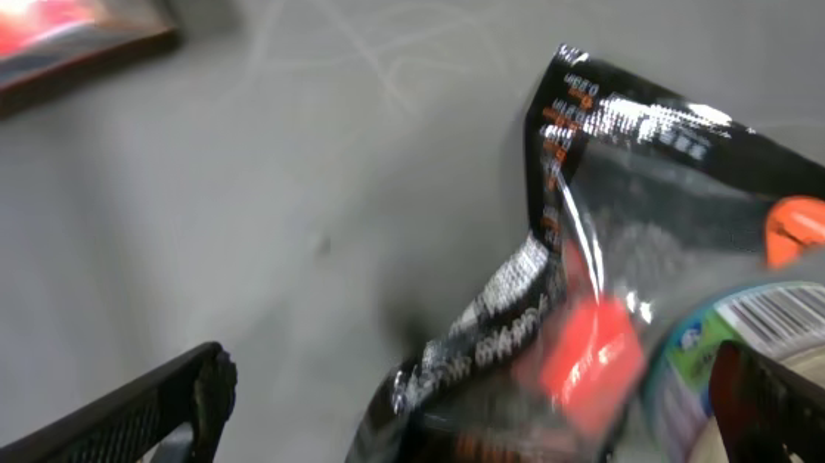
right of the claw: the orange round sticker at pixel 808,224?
Yes
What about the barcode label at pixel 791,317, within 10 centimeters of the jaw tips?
Yes
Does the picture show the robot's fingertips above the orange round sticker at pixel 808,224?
No
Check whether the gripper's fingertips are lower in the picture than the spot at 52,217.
Yes
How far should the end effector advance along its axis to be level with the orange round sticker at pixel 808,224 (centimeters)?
Approx. 4.0 centimeters
